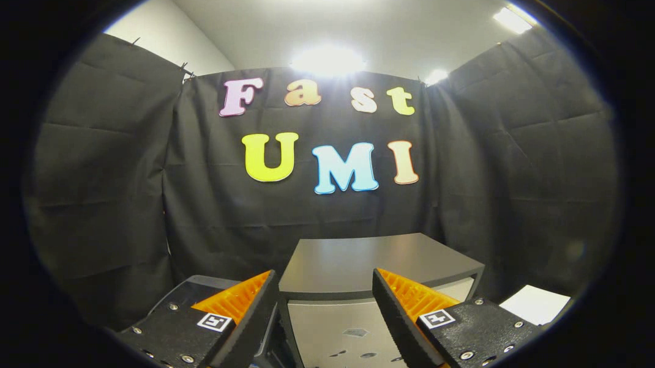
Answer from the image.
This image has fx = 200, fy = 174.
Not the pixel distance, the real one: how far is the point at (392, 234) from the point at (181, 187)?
48.3 in
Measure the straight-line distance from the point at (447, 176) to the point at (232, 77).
62.5 in
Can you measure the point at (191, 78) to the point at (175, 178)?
35.0 in
